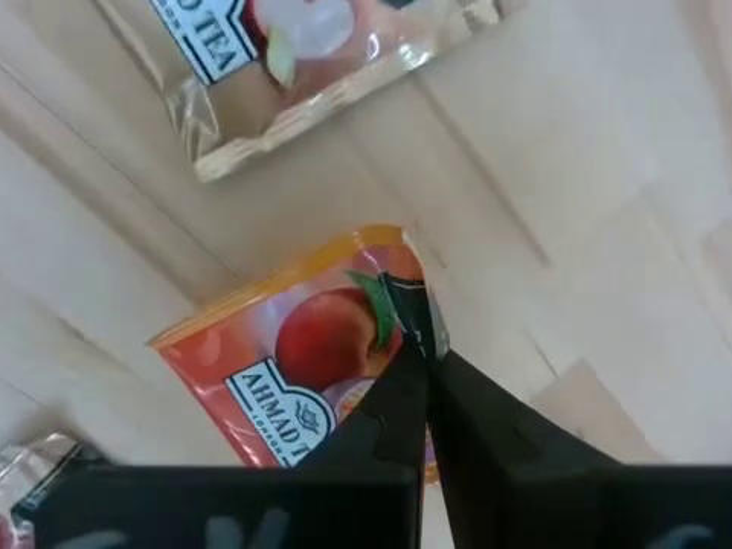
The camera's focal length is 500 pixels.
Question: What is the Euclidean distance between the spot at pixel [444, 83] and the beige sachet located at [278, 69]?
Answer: 35 mm.

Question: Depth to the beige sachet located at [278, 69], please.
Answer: 100 mm.

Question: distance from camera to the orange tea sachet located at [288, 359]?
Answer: 104 mm.

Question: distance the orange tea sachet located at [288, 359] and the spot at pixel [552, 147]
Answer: 78 mm.

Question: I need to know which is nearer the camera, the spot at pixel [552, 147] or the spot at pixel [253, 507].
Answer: The spot at pixel [253, 507].

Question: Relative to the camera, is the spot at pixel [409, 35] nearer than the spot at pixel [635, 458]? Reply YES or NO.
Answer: YES.

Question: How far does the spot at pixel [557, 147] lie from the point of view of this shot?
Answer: 117 mm.

